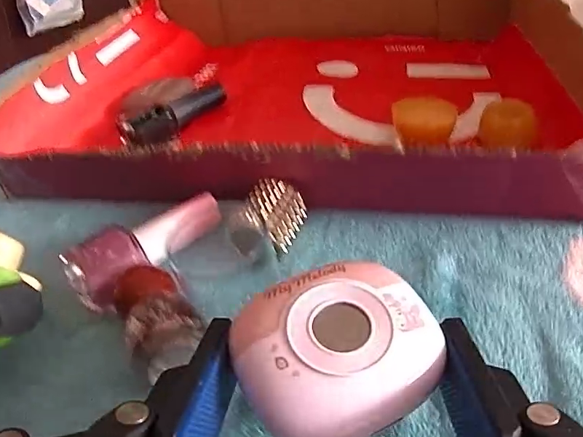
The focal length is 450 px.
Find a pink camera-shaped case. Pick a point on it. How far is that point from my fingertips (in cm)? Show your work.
Where the fingertips would meet: pixel (339, 339), depth ≈ 12.9 cm
Pink camera-shaped case: pixel (335, 352), depth ≈ 9.2 cm
Forward = object depth - fingertip depth = 9.2 - 12.9 = -3.7 cm
Right of the fingertips ≈ -0.1 cm
Down from the fingertips ≈ -0.7 cm
Straight-line distance = √(forward² + right² + down²) = √((-3.7)² + (-0.1)² + (-0.7)²) = 3.8 cm
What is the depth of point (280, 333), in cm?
9.6
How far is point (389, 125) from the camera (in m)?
0.263
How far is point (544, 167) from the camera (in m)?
0.164
